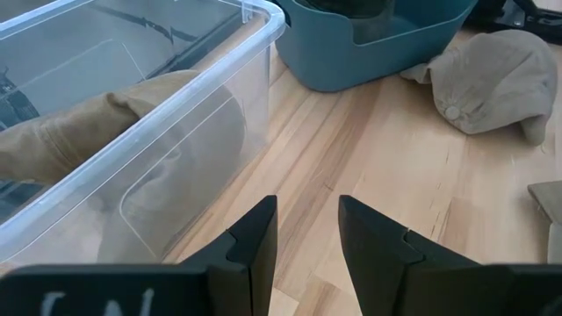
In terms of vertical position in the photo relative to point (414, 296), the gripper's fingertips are further up.
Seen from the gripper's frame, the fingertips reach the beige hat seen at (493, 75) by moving 24.3 centimeters to the right, 3.6 centimeters up and 26.0 centimeters forward.
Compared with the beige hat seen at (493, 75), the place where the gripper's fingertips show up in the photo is lower.
